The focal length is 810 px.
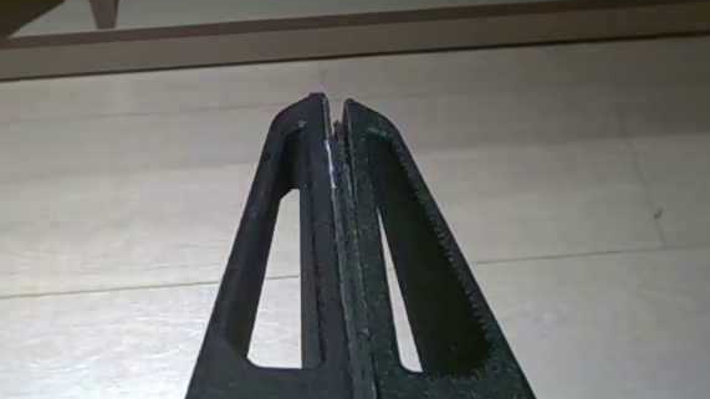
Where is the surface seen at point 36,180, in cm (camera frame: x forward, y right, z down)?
(78.3, -32.0, -1.9)

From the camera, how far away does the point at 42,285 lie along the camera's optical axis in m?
0.735

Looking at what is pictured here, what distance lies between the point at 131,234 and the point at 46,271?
86 mm

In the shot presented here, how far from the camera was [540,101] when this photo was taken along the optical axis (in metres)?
0.879

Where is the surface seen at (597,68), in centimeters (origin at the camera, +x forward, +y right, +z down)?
(90.4, 25.9, -14.3)

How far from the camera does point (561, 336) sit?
762 millimetres

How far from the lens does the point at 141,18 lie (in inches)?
31.45

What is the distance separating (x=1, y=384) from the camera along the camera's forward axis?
690mm

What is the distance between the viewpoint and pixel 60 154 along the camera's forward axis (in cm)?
79.9

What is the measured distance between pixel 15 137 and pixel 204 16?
0.764 feet

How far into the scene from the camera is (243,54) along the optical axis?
0.852 metres

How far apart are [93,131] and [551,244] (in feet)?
1.544

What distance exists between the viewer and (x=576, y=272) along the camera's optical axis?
0.792 meters

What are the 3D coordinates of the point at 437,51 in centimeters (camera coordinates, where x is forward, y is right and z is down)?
(89.6, 8.7, -16.3)

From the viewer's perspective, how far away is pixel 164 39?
809 millimetres

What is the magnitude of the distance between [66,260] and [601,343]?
19.60 inches

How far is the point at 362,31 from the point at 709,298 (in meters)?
0.418

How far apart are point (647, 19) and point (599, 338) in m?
0.355
